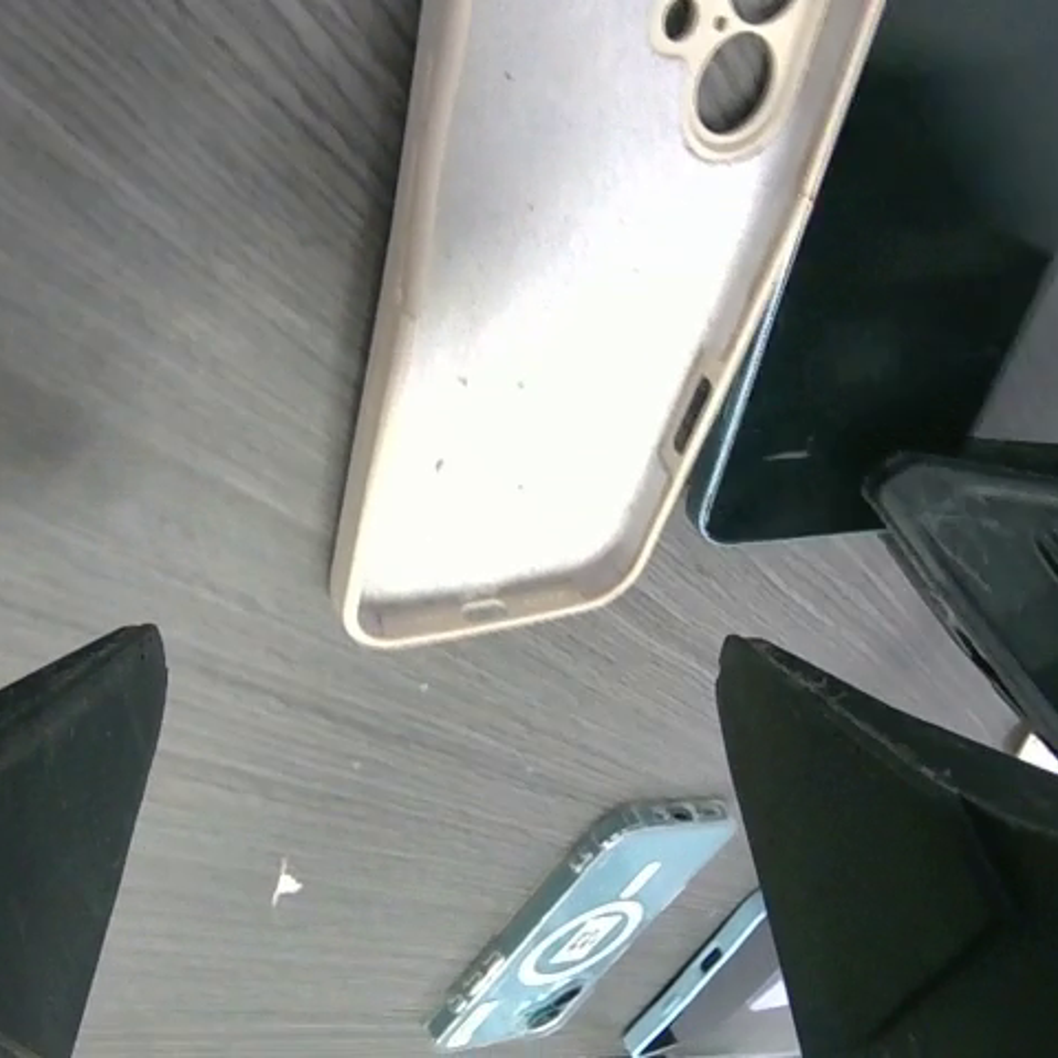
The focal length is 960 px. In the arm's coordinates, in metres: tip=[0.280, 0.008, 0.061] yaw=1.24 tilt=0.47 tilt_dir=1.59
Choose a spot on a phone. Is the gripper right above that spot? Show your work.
Phone: pixel (931, 243)
Going straight down, the gripper lands at: (325, 475)
Gap right in the picture ≈ 0.130 m
Gap up in the picture ≈ 0.028 m
Picture right, in the arm's axes = (cos(yaw), sin(yaw)) = (cos(1.24), sin(1.24)) = (0.325, 0.946)
Picture up, in the arm's axes = (-sin(yaw), cos(yaw)) = (-0.946, 0.325)
Move = gap right × picture right + gap up × picture up = 0.130 × (0.325, 0.946) + 0.028 × (-0.946, 0.325) = (0.016, 0.132) m
New position = tip + move = (0.280, 0.008) + (0.016, 0.132) = (0.296, 0.140) m
Distance to move = √(0.016² + 0.132²) = 0.133 m
Lined up (within 0.02 m)? 0.133 ≥ 0.02, so no
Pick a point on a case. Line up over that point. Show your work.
Case: pixel (580, 287)
Going straight down, the gripper lands at: (325, 475)
Gap right in the picture ≈ 0.051 m
Gap up in the picture ≈ 0.029 m
Picture right, in the arm's axes = (cos(yaw), sin(yaw)) = (cos(1.24), sin(1.24)) = (0.325, 0.946)
Picture up, in the arm's axes = (-sin(yaw), cos(yaw)) = (-0.946, 0.325)
Move = gap right × picture right + gap up × picture up = 0.051 × (0.325, 0.946) + 0.029 × (-0.946, 0.325) = (-0.011, 0.058) m
New position = tip + move = (0.280, 0.008) + (-0.011, 0.058) = (0.269, 0.066) m
Distance to move = √((-0.011)² + 0.058²) = 0.059 m
Already lined up (within 0.02 m)? 0.059 ≥ 0.02, so no
